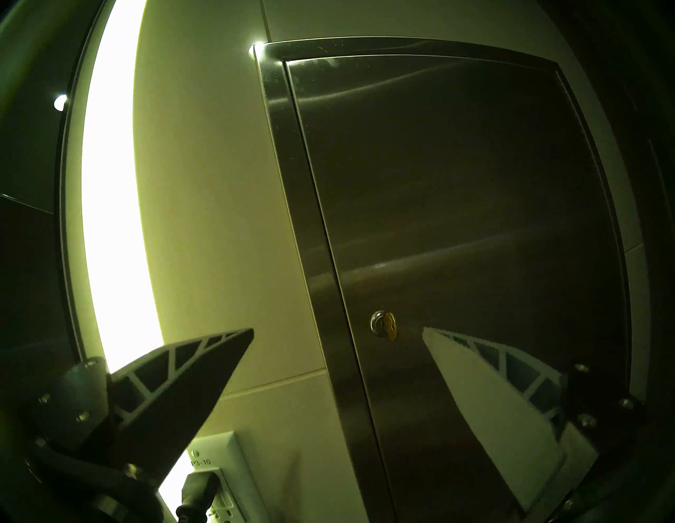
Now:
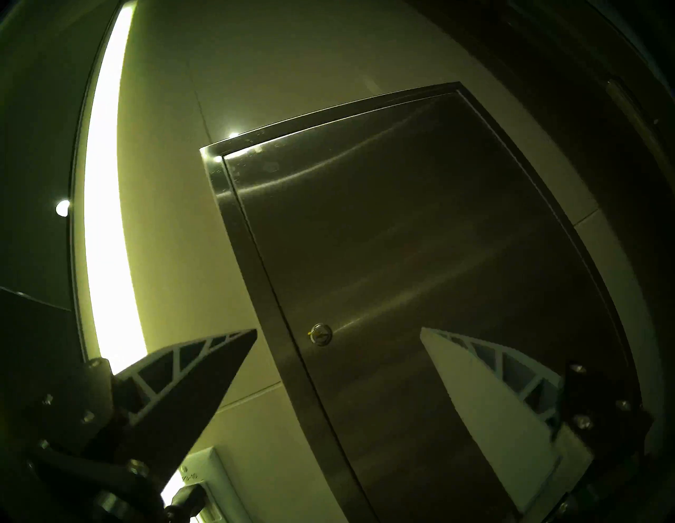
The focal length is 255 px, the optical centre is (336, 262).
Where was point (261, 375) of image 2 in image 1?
hidden
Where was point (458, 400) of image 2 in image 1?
on the gripper
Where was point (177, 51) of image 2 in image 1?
out of view
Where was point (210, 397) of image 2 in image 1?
on the gripper
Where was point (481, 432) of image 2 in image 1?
on the gripper
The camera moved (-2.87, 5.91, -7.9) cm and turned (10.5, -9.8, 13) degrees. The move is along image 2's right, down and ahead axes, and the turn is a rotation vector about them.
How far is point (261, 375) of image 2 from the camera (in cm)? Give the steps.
Same point in image 1: hidden, so can't triangulate
Depth by eye ≈ 25.2 cm
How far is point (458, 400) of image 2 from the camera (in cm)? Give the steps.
Same point in image 1: it moves with the camera, so can't triangulate
Depth by eye ≈ 8.4 cm
